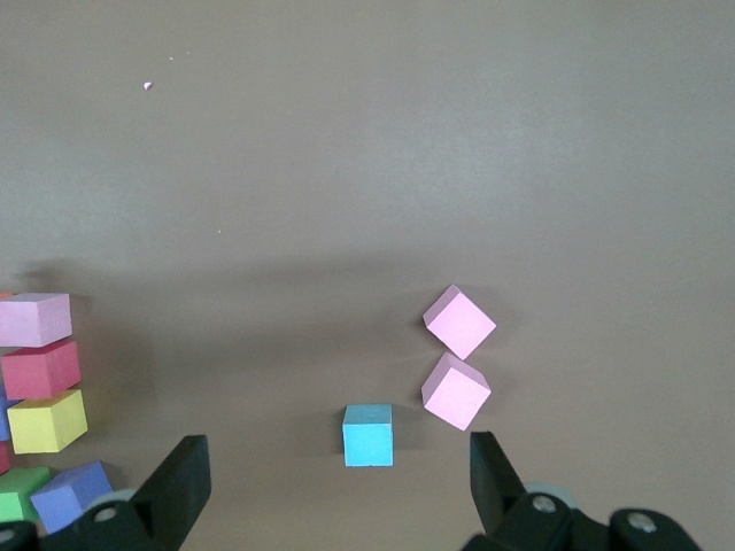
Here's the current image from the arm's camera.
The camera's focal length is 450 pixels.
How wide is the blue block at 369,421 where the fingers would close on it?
approx. 61 mm
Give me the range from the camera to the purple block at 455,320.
approx. 533 mm
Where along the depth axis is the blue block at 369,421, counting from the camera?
approx. 570 mm
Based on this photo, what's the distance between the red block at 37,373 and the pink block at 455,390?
approx. 533 mm
